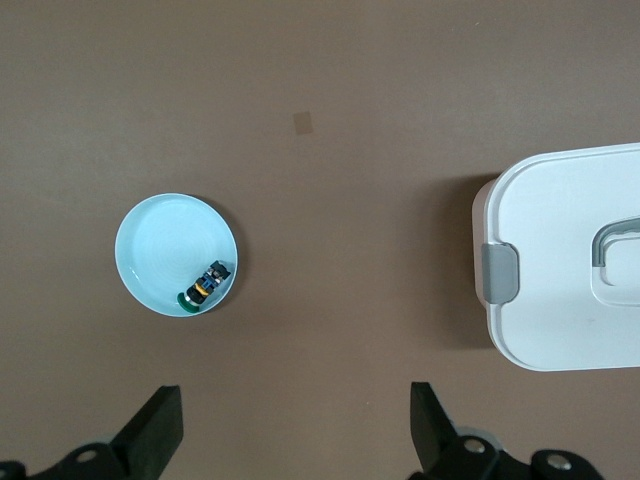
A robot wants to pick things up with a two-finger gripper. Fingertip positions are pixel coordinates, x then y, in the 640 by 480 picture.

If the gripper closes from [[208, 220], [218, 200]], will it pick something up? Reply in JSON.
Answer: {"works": true}

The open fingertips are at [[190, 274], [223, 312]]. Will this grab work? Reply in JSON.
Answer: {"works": true}

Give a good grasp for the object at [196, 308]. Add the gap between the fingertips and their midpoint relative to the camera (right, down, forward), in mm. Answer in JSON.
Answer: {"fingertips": [[188, 278], [206, 316]], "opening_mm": 64, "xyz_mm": [-189, 80, 585]}

